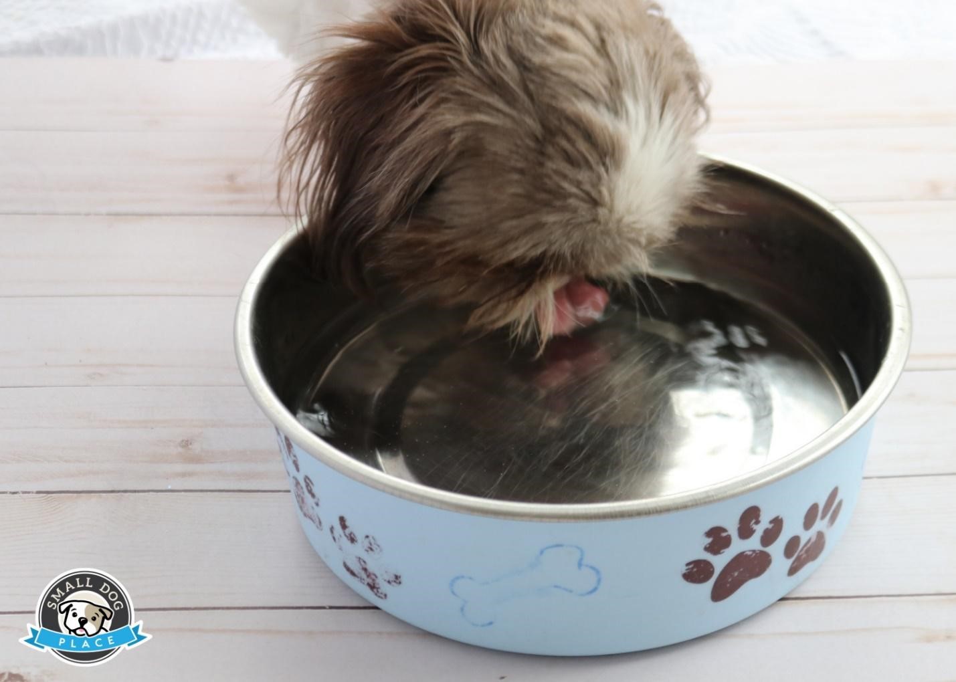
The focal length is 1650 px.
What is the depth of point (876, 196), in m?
0.713
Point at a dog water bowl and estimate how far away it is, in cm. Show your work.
Pixel: (590, 430)
Edge pixels: (294, 483), (896, 378)
Apparent size = sqrt((896 - 294)^2 + (483 - 378)^2) = 611 px
True size: about 20.5 cm
Distance = focal length * true size / apparent size = 1650 * 20.5 / 611 = 55.4 cm
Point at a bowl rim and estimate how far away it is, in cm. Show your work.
Pixel: (612, 507)
Edge pixels: (282, 430), (904, 364)
Apparent size = sqrt((904 - 282)^2 + (430 - 364)^2) = 625 px
True size: about 17.7 cm
Distance = focal length * true size / apparent size = 1650 * 17.7 / 625 = 46.7 cm
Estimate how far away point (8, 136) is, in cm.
77.1
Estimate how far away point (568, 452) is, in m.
0.550
